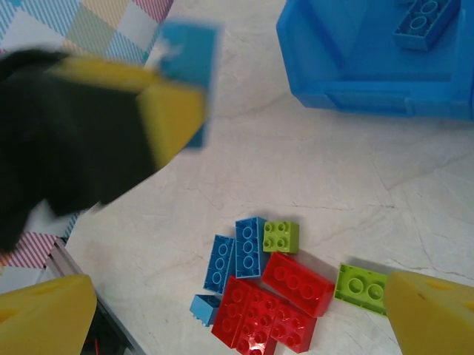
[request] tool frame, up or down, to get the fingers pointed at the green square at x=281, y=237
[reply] down
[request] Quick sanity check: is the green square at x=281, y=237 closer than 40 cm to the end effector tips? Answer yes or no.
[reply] yes
